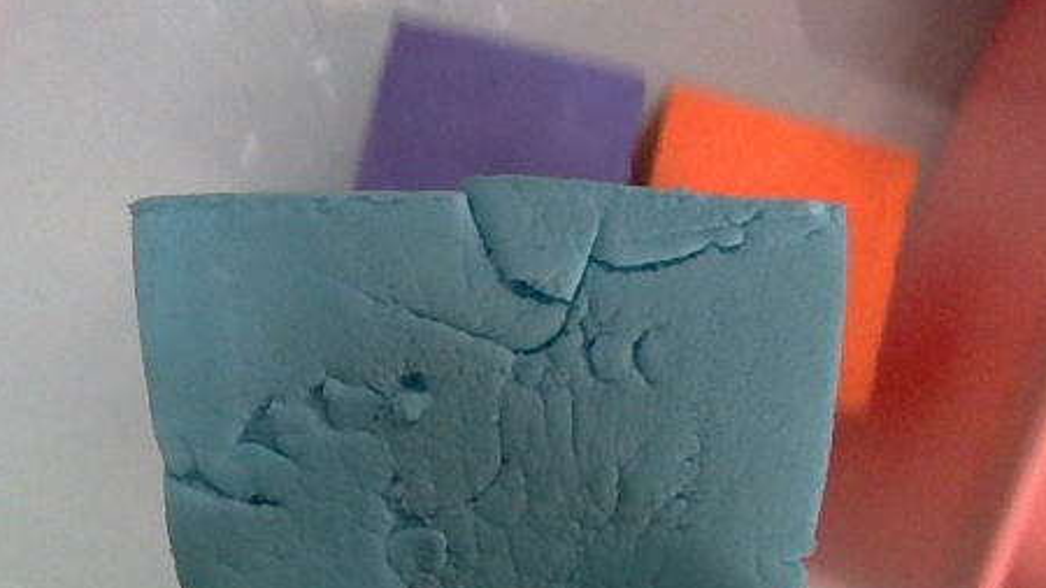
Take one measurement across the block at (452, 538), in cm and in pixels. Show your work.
Actual size ≈ 5.3 cm
Endpoints: (170, 538), (810, 538)
Size in pixels = 810 − 170 = 640 px
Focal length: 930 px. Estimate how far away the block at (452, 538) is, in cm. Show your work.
Distance from the camera = focal length × actual size ÷ size in pixels = 930 × 5.3 ÷ 640 = 7.7 cm
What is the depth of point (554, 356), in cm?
7.5
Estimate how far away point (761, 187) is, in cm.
20.8
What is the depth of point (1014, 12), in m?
0.238
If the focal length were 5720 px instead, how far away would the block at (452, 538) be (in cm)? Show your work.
Distance from the camera = focal length × actual size ÷ size in pixels = 5720 × 5.3 ÷ 640 = 47.4 cm
